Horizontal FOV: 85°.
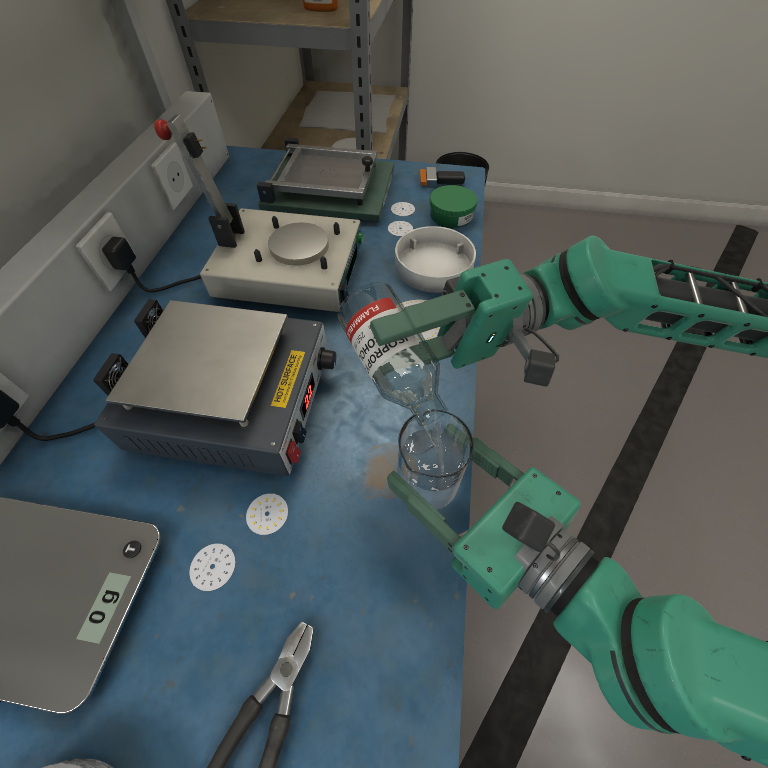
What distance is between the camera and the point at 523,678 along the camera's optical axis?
3.341 ft

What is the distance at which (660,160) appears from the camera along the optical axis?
193.0 centimetres

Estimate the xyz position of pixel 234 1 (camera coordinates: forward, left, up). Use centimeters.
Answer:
(102.1, 36.3, 93.0)

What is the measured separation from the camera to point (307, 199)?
0.825 m

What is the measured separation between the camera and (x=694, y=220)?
2.111 meters

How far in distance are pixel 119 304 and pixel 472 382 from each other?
57.7 centimetres

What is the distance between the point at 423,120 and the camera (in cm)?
195.4

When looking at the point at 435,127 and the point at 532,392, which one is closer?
the point at 532,392

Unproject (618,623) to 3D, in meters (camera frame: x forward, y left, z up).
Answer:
(0.306, -0.171, -0.174)

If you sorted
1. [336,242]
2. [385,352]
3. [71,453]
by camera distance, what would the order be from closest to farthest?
[385,352] → [71,453] → [336,242]

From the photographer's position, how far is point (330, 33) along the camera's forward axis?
0.927m

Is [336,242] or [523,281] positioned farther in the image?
[336,242]

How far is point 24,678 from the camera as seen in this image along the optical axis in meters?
0.384

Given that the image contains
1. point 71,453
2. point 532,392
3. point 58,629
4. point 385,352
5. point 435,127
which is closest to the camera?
point 385,352

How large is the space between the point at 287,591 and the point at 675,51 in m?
2.260

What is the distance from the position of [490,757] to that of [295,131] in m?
1.936

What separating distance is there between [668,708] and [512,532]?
138 mm

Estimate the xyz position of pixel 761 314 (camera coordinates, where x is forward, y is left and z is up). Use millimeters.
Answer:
(440, -395, 73)

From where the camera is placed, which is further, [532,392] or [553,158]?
[553,158]

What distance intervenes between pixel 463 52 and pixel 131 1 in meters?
1.398

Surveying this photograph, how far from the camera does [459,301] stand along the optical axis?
0.374 meters

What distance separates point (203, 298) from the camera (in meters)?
0.696

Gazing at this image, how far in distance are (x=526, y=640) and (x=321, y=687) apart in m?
0.873
